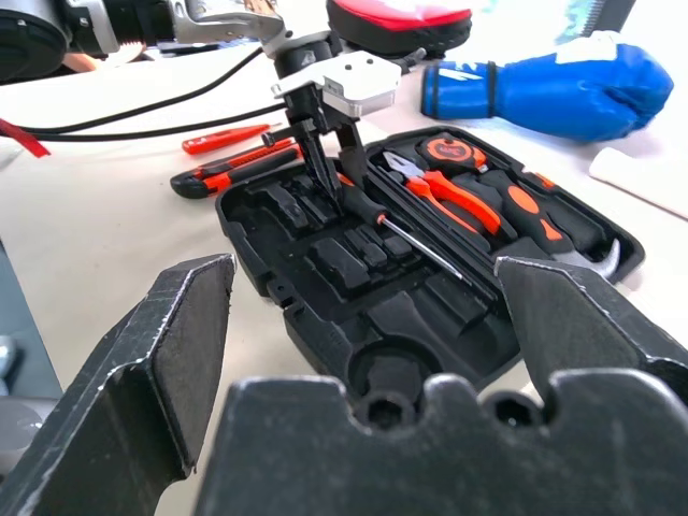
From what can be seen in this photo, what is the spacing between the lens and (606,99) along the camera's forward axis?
16.50 inches

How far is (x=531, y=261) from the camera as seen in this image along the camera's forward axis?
0.086 m

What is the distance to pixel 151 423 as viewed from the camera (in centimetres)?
6.0

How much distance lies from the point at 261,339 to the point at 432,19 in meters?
0.511

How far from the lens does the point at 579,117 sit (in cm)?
43.1

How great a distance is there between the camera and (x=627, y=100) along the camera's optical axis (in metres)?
0.425

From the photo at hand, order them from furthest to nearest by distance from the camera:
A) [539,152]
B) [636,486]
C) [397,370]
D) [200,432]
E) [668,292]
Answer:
[539,152]
[668,292]
[397,370]
[200,432]
[636,486]

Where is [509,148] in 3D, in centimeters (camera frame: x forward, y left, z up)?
(45.6, -18.3, 11.7)

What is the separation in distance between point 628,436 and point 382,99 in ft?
0.892

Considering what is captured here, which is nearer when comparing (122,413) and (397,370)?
(122,413)

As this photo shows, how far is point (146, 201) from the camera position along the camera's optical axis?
1.205ft

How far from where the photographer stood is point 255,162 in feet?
1.293

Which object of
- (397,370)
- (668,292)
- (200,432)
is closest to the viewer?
(200,432)

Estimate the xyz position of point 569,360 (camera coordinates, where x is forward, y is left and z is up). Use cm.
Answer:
(7.1, -3.9, -1.8)

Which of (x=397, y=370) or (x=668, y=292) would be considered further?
(x=668, y=292)

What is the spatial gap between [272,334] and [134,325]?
0.218 m

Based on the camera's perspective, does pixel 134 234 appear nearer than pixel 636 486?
No

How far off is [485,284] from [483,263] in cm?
2.0

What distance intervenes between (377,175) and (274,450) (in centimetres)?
34.4

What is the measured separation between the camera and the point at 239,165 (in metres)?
0.397

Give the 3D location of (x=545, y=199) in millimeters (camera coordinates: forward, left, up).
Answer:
(369, -180, 50)

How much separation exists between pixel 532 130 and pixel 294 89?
0.315 m

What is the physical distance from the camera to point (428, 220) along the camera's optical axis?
1.120ft
